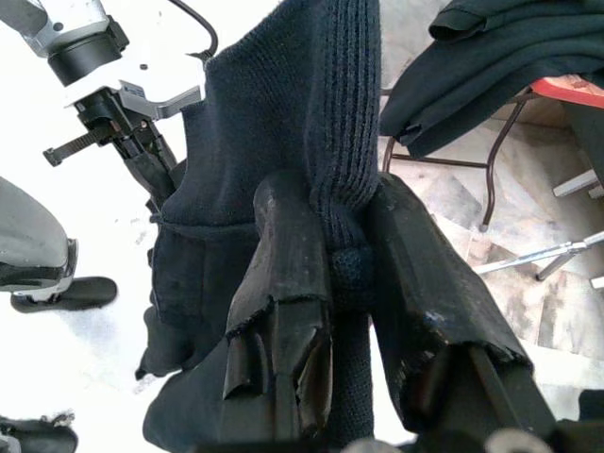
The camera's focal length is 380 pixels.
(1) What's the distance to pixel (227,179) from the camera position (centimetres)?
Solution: 12.8
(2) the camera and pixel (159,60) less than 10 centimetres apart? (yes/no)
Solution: No.
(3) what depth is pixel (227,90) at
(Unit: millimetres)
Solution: 107
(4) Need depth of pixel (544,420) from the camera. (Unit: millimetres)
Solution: 62
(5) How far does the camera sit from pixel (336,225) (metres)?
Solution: 0.074
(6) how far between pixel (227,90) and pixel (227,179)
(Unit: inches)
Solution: 1.2
